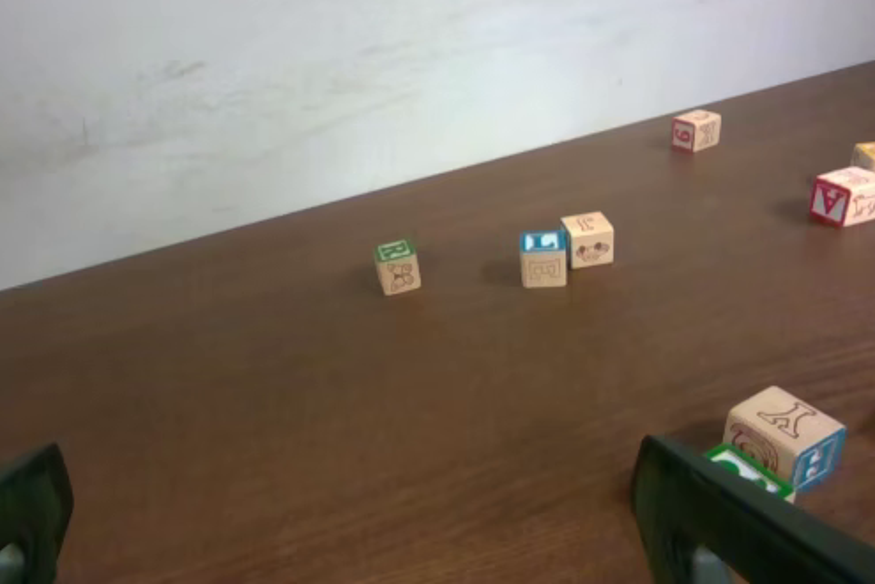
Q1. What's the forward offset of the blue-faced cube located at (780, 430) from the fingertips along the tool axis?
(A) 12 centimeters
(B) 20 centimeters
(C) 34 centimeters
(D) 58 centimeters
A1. A

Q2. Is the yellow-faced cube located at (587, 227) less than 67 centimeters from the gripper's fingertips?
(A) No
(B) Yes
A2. B

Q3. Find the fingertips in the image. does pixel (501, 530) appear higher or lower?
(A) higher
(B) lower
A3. B

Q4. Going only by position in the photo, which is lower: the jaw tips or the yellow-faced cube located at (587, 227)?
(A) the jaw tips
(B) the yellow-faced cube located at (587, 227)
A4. A

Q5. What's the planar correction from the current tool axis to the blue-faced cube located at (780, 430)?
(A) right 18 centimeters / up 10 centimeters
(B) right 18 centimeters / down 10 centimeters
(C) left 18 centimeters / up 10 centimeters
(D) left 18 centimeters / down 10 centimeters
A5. B

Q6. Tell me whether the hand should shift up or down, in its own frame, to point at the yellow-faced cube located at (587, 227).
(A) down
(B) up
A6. A

